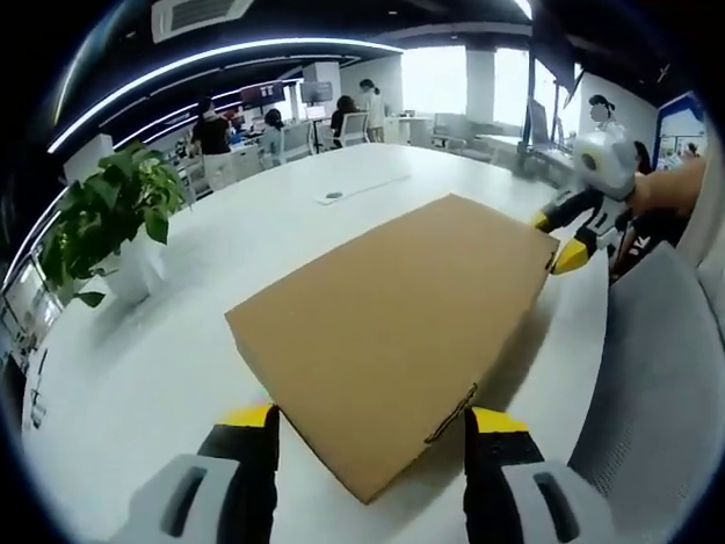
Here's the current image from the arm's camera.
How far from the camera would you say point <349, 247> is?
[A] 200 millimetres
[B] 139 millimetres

[A]

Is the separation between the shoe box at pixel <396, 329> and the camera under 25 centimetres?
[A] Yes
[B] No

[A]

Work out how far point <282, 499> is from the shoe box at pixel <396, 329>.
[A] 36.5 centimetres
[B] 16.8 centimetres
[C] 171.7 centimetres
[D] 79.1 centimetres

[B]

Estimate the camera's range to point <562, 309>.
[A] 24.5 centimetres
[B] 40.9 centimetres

[A]

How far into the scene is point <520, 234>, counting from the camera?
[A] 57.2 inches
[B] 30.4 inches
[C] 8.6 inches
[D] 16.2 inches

[C]

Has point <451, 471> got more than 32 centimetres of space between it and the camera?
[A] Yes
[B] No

[B]

